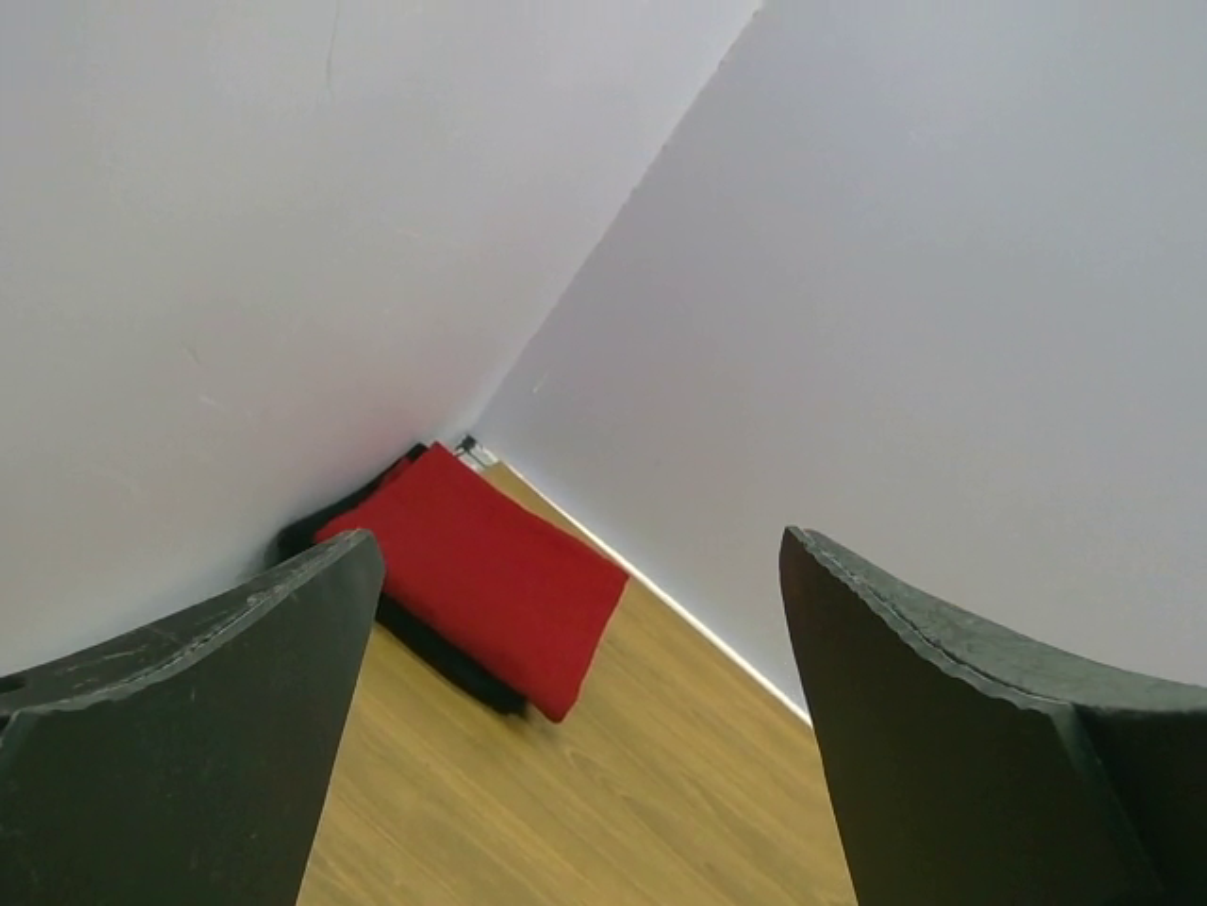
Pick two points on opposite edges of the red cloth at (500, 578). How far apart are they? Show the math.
Physical span ≈ 24.0 cm
Edge pixels: (381, 487), (595, 651)
Apparent span = √((595 − 381)² + (651 − 487)²) = 270 px
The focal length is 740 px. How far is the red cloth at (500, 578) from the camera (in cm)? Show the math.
Distance = focal length × physical span ÷ apparent span = 740 × 24.0 ÷ 270 = 65.8 cm
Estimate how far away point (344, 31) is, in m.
0.27
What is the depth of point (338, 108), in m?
0.29
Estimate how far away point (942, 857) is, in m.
0.08
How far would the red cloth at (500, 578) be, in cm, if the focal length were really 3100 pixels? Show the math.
Distance = focal length × physical span ÷ apparent span = 3100 × 24.0 ÷ 270 = 275.6 cm
